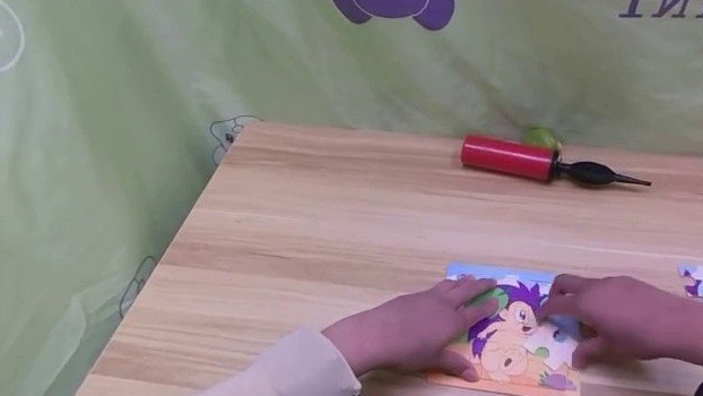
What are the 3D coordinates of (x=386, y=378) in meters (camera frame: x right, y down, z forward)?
(0.037, 0.199, 0.544)

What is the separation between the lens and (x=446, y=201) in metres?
0.669

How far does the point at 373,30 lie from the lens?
24.18 inches

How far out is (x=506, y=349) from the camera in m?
0.531

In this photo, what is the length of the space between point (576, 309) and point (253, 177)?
1.515ft

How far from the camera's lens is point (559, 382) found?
500mm

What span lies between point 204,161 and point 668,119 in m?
0.655

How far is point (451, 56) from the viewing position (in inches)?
24.23

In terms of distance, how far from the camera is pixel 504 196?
65.6cm

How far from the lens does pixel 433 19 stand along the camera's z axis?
57.7 centimetres

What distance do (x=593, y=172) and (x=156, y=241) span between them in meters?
0.571

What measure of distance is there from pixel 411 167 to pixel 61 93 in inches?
15.78

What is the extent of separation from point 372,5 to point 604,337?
1.449 ft

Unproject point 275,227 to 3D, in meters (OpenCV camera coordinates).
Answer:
(-0.092, 0.040, 0.691)

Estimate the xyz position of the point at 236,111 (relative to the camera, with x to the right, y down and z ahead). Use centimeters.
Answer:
(-16.7, -14.2, 81.2)

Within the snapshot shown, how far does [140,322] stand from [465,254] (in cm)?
36.5

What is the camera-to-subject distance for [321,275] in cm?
63.2

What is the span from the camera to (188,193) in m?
0.795
